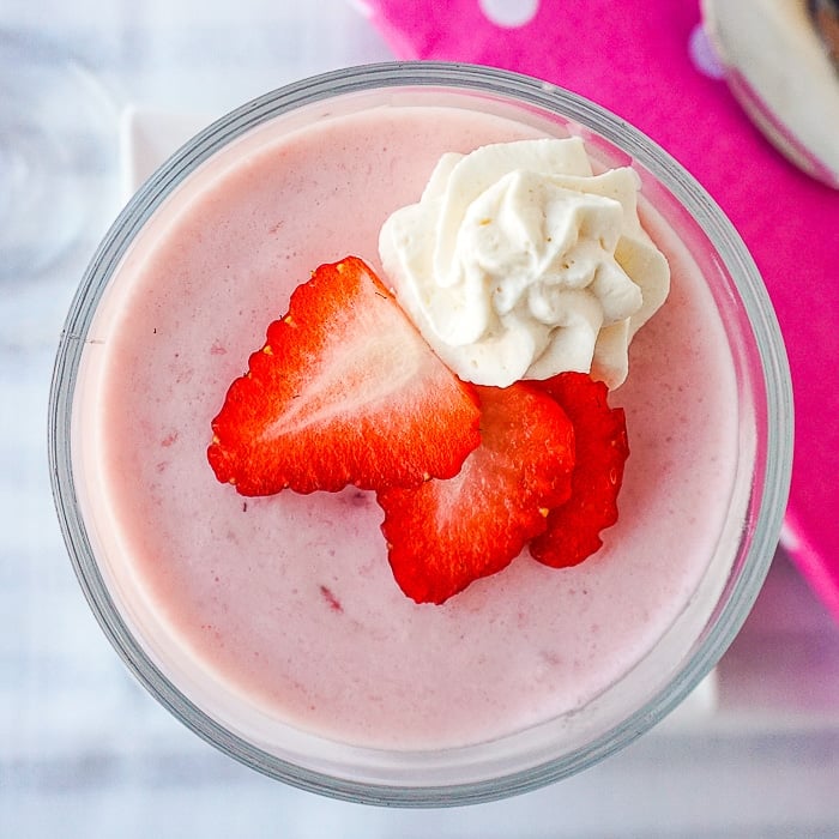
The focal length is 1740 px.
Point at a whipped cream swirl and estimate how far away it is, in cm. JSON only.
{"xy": [525, 263], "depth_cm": 18.8}
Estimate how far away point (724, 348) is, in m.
0.208
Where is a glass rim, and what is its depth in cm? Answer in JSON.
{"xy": [527, 97], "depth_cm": 20.7}
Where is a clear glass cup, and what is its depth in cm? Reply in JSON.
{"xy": [655, 668], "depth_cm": 21.0}
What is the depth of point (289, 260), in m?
0.201
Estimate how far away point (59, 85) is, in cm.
23.4
